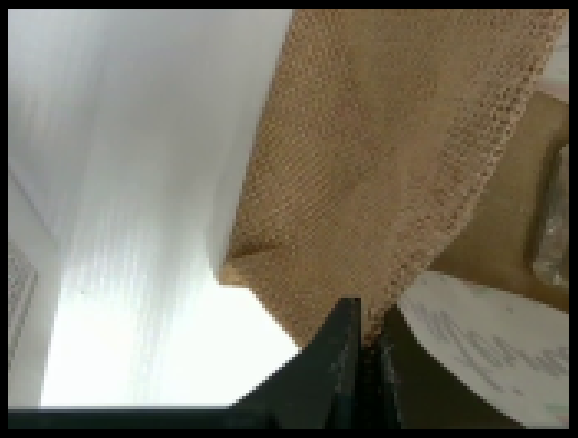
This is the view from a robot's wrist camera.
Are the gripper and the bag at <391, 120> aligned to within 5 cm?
Yes.
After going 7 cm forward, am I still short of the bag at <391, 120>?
No.
